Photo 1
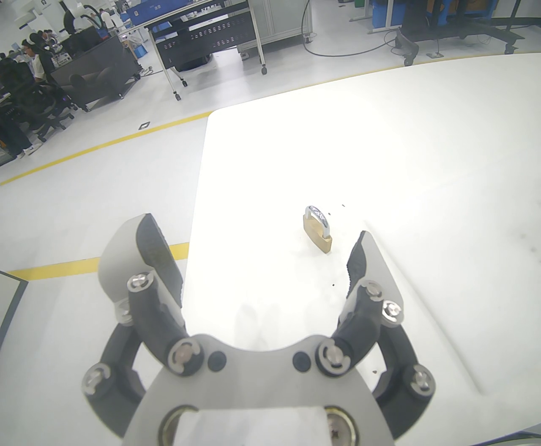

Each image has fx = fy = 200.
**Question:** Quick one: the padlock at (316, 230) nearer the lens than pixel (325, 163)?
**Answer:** Yes

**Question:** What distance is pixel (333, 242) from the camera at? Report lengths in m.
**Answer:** 0.240

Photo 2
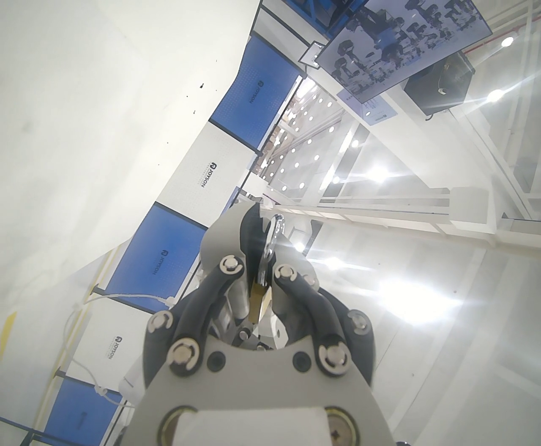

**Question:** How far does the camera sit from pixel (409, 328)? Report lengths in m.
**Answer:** 3.430

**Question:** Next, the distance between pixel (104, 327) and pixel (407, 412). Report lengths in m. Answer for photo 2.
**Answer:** 5.060

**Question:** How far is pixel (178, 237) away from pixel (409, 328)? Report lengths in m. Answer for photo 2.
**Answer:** 4.222

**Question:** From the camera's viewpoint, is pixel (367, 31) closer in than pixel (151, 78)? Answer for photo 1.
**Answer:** Yes

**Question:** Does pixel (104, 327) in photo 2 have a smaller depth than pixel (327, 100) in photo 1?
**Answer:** No

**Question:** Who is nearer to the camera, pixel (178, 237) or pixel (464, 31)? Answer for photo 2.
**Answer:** pixel (464, 31)

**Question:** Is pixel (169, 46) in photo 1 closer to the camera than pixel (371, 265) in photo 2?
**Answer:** Yes

